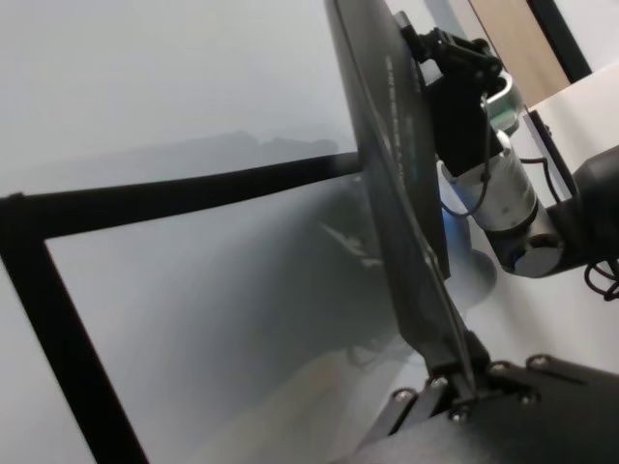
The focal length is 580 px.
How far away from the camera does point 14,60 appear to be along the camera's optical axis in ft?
0.721

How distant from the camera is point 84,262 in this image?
204mm

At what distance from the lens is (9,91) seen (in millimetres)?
212

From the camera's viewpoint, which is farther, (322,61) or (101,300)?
(322,61)

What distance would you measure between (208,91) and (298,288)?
0.114 m

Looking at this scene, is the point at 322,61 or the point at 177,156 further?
the point at 322,61

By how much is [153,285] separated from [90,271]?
26 millimetres

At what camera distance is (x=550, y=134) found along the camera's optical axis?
1386 millimetres

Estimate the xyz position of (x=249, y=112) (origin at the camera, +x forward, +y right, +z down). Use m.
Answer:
(0.330, -0.038, -0.074)

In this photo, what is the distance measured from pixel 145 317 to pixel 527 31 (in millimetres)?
1564

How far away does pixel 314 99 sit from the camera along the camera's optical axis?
0.408 meters

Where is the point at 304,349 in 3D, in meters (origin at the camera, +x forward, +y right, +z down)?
(0.285, -0.006, 0.052)

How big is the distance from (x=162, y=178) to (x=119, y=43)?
69 millimetres

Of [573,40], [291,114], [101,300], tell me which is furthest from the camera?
[573,40]

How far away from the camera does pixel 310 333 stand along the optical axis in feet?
0.966

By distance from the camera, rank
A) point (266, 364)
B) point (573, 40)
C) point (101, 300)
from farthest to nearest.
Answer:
point (573, 40)
point (266, 364)
point (101, 300)

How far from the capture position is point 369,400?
1.011 ft

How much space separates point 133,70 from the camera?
0.267 metres

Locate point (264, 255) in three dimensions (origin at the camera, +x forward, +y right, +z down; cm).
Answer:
(28.7, -2.6, 0.6)

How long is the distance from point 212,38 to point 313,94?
3.81 inches

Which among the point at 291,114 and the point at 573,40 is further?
the point at 573,40

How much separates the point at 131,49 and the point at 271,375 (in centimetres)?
16.3

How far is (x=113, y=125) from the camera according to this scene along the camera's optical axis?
243 millimetres
